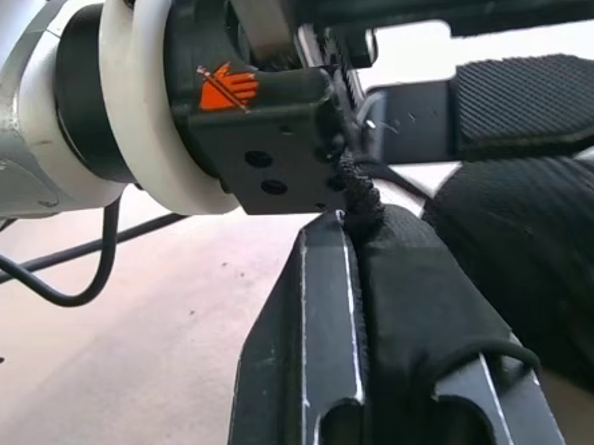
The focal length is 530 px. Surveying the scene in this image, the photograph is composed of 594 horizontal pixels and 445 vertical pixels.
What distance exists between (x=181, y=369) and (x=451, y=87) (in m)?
0.191

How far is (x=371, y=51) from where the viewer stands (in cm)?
12.3

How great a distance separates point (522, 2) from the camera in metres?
0.088

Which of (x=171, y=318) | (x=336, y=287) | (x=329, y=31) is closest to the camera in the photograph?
(x=336, y=287)

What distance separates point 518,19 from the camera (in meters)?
0.092

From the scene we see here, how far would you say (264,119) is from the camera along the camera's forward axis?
9.9 cm

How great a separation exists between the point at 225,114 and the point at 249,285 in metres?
0.184

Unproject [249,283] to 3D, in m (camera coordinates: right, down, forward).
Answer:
(-0.024, 0.032, 0.279)

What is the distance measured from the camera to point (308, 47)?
100mm

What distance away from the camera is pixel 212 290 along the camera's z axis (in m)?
0.290

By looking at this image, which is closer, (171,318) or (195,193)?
(195,193)

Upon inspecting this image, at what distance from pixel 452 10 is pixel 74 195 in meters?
0.101

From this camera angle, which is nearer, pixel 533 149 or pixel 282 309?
pixel 282 309

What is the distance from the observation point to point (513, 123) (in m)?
0.117

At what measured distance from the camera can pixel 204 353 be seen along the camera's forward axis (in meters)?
0.260

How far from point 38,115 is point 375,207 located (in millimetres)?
82

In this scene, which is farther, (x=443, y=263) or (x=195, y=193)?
(x=195, y=193)

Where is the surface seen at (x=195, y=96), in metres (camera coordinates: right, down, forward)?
(-0.020, -0.025, 0.107)

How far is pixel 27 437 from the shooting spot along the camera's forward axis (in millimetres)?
276

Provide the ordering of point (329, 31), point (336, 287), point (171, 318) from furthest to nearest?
point (171, 318) > point (329, 31) > point (336, 287)

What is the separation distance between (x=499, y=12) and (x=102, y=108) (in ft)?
0.278

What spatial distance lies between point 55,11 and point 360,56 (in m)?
0.077

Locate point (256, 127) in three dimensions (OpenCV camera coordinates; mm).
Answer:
(-8, -18, 101)
